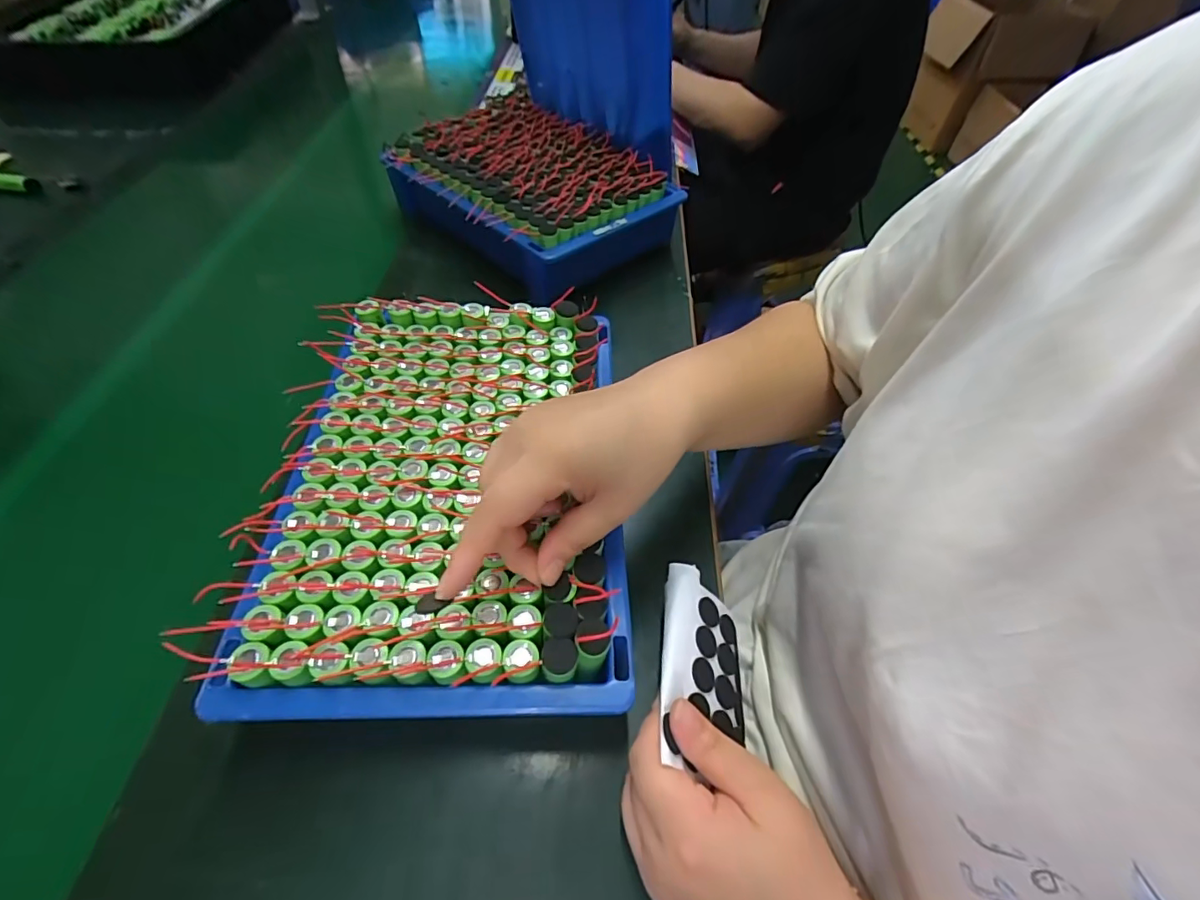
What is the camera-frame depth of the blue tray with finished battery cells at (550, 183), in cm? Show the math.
Opposite edges: (426, 124), (627, 262)
Actual size across the line of sight ≈ 27.4 cm
Size in the image = √((627 - 426)² + (262 - 124)²) = 244 px
Focal length ≈ 520 px
Distance from the camera = focal length · actual size / size in the image = 520 · 27.4 / 244 = 58.4 cm
